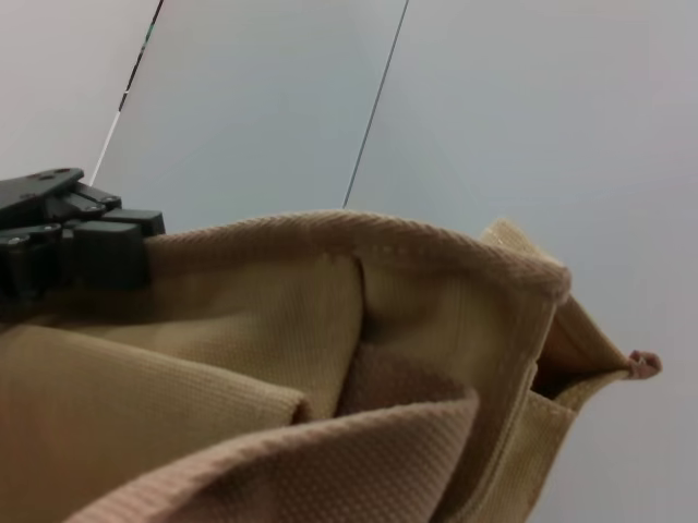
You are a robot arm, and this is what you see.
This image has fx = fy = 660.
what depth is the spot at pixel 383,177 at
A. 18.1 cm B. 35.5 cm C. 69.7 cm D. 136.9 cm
C.

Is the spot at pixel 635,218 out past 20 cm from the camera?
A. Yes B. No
A.

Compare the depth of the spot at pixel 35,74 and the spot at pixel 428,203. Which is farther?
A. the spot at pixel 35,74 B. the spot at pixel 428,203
A.

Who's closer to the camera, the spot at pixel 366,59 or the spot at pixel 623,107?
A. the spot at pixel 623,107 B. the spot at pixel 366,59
A.

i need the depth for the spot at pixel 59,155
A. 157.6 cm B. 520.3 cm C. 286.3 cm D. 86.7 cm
D.

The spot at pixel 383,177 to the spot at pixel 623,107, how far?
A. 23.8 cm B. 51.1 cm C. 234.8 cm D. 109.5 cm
A.

